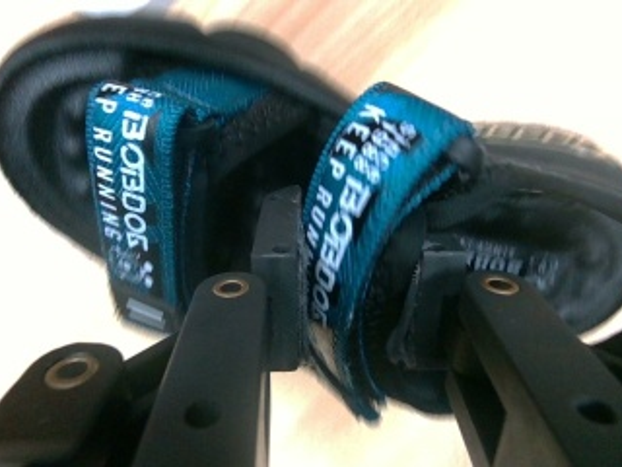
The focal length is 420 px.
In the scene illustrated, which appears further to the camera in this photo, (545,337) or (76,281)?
(76,281)

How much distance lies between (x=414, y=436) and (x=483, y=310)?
114mm

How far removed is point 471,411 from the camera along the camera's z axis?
0.074 m

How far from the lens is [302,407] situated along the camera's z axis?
162mm

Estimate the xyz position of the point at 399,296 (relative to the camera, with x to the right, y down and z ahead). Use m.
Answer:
(0.019, 0.013, 0.089)

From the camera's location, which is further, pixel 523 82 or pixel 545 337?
pixel 523 82

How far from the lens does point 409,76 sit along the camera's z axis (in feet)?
0.543

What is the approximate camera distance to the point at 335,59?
0.538ft

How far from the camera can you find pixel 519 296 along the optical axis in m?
0.076

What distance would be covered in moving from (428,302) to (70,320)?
0.446 feet

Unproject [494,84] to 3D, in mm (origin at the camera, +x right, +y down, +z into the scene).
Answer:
(73, -59, 167)

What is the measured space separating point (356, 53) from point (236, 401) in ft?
0.480

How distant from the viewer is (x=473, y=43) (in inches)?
6.58

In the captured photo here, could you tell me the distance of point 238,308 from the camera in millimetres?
73

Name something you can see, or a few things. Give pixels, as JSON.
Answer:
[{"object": "sandal", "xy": [35, 107]}]

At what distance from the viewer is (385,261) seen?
0.086 m

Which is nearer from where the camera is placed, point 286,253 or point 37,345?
point 286,253
